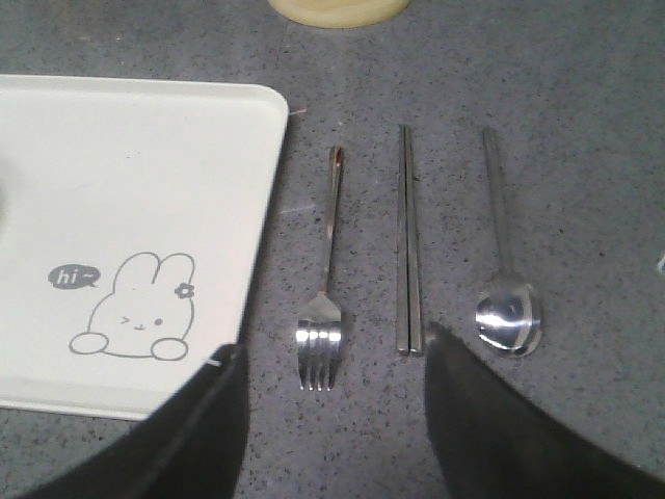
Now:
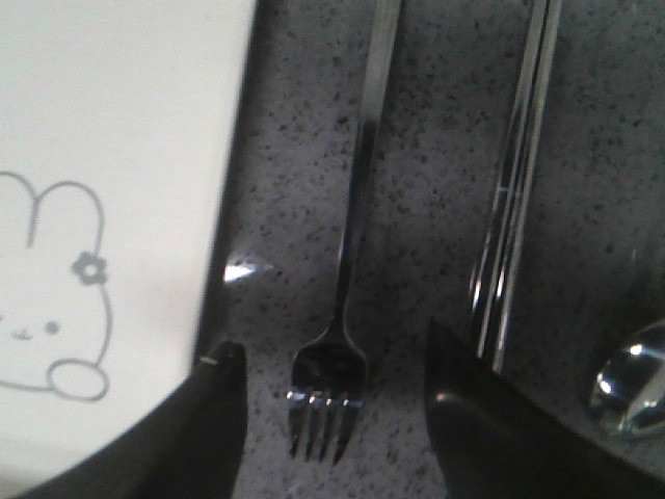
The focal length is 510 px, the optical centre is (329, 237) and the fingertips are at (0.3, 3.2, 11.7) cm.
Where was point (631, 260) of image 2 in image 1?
[479, 264]
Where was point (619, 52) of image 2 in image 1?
[444, 185]
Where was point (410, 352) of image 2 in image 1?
[368, 320]
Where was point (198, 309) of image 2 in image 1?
[244, 301]
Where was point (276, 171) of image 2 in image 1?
[286, 241]
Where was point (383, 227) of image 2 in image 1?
[344, 261]
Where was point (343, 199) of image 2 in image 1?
[321, 251]
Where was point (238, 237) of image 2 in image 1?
[266, 272]
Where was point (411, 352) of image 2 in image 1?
[369, 320]
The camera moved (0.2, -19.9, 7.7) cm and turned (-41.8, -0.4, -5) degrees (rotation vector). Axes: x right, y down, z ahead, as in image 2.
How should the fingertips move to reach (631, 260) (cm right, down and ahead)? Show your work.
Match in image 1: (479, 264)
Lens distortion: small
With the camera's turn undone = (479, 264) rotated by (41.8, 0.4, 5) degrees = (540, -153)
Shift in y = -153 - 260 = -413 px
Pixels from centre = -153 - 237 = -390 px
Depth = (focal length × move down - pixels from centre × move ahead) / shift = (510 × (-19.9) - (-390) × 7.7) / (-413) = (-10149 - (-3003)) / (-413) = -7146 / (-413) = 17.3 cm
Right of the camera = (x - centre x) × depth / focal length = (631 - 329) × 17.3 / 510 = 10.2 cm
Down from the camera = (y - centre y) × depth / focal length = (260 - 237) × 17.3 / 510 = 0.8 cm
From the fingertips = (right, down, depth) - fingertips = (10.2, 0.8, 17.3) - (0.3, 3.2, 11.7) = (9.9, -2.4, 5.6) cm
Between the fingers? no
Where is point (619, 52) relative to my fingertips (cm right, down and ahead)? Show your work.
Match in image 1: (444, 185)
Lens distortion: small
With the camera's turn undone = (444, 185) rotated by (41.8, 0.4, 5) degrees = (530, -302)
Shift in y = -302 - 52 = -354 px
Pixels from centre = -302 - 237 = -539 px
Depth = (focal length × move down - pixels from centre × move ahead) / shift = (510 × (-19.9) - (-539) × 7.7) / (-354) = (-10149 - (-4150.3)) / (-354) = -5998.7 / (-354) = 16.9 cm
Right of the camera = (x - centre x) × depth / focal length = (619 - 329) × 16.9 / 510 = 9.6 cm
Down from the camera = (y - centre y) × depth / focal length = (52 - 237) × 16.9 / 510 = -6.1 cm
From the fingertips = (right, down, depth) - fingertips = (9.6, -6.1, 16.9) - (0.3, 3.2, 11.7) = (9.3, -9.3, 5.2) cm
Between the fingers? no
